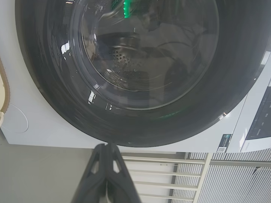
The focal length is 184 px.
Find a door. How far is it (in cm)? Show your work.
Location: (58, 78)
Edges: (26, 65), (261, 65)
Size in pixels = 261 - 26 = 235 px
Real size ≈ 44.9 cm
Distance from the camera = focal length · real size / size in pixels = 184 · 44.9 / 235 = 35.2 cm
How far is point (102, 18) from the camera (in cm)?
37.6
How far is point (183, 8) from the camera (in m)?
0.34
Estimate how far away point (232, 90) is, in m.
0.35
